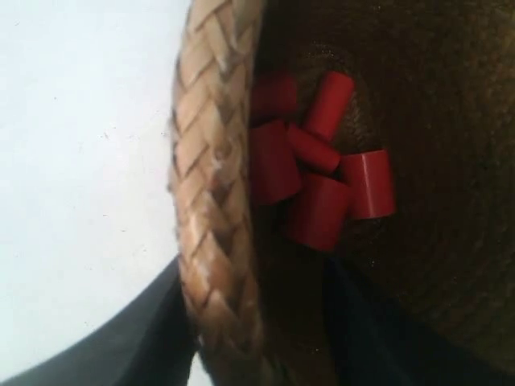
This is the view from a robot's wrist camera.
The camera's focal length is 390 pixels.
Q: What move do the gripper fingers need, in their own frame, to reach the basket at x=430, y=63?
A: Right 11.8 cm, up 4.7 cm, forward 18.3 cm.
